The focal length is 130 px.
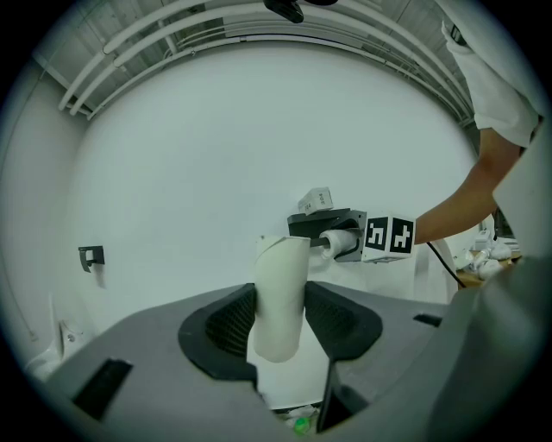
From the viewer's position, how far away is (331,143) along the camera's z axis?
44.6 cm

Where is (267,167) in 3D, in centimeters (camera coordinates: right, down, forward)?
(-3.1, -17.9, 42.6)

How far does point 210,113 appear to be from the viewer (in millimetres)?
445

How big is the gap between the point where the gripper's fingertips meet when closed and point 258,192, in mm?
345

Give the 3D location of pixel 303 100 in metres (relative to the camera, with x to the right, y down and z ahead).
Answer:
(0.121, -0.550, 0.467)

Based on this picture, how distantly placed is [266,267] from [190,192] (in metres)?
0.457

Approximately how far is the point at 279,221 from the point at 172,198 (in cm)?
40.1

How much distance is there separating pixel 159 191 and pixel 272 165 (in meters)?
0.458

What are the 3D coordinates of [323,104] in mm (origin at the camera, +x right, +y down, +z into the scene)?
(219, -538, 469)

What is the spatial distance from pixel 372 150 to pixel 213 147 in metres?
0.656

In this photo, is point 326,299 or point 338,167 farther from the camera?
point 338,167

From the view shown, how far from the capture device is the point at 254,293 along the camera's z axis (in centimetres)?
9.1

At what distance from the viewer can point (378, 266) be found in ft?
1.301

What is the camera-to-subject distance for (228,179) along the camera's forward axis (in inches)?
16.44

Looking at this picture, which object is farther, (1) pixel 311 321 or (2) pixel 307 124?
(2) pixel 307 124

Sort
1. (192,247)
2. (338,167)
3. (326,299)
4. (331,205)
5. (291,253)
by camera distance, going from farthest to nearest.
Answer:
(338,167) > (192,247) > (331,205) > (291,253) > (326,299)

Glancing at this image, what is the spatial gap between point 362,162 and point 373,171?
60 mm

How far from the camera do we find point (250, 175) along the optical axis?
42.1 cm

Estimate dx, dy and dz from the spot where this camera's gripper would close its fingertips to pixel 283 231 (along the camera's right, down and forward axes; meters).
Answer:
(0.012, -0.017, 0.299)

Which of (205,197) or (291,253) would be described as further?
(205,197)

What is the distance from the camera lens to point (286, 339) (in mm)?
84

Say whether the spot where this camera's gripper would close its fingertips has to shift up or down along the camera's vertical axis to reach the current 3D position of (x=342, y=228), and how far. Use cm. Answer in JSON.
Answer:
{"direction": "up", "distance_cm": 3.2}

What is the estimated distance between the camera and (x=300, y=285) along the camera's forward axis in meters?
0.091

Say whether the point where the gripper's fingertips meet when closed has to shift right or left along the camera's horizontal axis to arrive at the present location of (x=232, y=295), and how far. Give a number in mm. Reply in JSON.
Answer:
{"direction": "left", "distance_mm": 35}

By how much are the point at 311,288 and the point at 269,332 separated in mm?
51

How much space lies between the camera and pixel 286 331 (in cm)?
8.4

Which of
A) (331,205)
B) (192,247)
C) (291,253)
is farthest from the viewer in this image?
(192,247)
